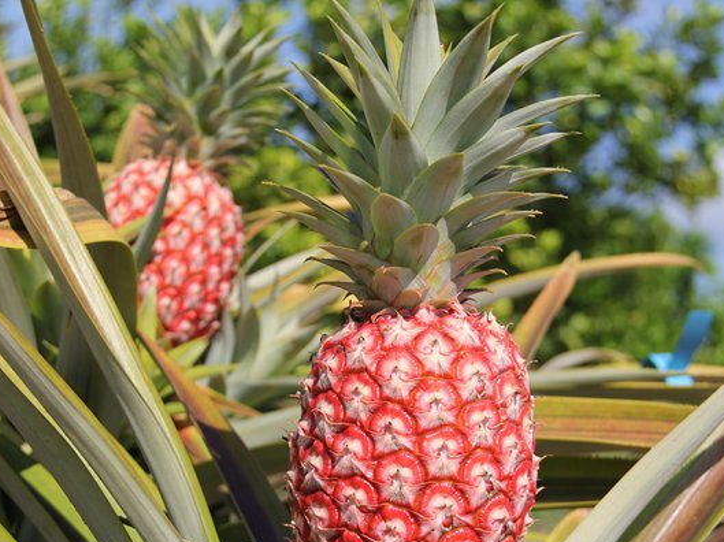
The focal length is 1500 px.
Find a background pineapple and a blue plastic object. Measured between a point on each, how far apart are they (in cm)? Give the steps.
Background pineapple: at (204, 147), depth ≈ 115.6 cm
Blue plastic object: at (683, 348), depth ≈ 106.4 cm
Gap across the image ≈ 38.6 cm
Depth gap = 115.6 − 106.4 = 9.2 cm
Total distance = √(gap across the image² + depth gap²) = √(38.6² + 9.2²) = 39.7 cm
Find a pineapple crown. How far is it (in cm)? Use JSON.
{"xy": [210, 86], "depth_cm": 113.9}
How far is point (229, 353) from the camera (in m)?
1.099
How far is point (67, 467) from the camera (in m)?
0.769
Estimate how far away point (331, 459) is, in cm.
76.2
